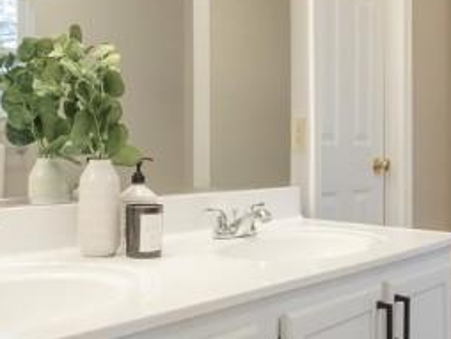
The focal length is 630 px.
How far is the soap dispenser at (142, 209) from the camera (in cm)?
138.2
